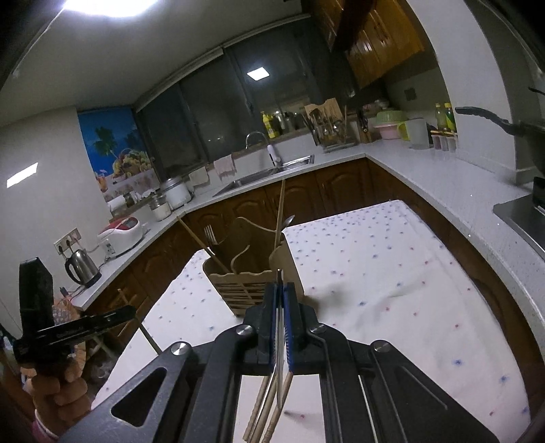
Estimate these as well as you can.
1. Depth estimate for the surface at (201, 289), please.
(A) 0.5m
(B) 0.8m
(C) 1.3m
(A) 0.5m
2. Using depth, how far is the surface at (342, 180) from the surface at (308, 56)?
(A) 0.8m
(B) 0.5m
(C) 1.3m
(C) 1.3m
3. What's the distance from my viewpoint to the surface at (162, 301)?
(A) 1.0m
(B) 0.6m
(B) 0.6m
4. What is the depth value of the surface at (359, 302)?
0.3m
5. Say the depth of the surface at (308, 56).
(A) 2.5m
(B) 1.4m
(B) 1.4m
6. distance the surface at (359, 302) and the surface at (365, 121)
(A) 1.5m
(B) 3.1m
(A) 1.5m
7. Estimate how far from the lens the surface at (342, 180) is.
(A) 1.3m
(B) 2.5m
(A) 1.3m
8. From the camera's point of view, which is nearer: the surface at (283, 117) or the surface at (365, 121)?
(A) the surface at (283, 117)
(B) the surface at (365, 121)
(B) the surface at (365, 121)
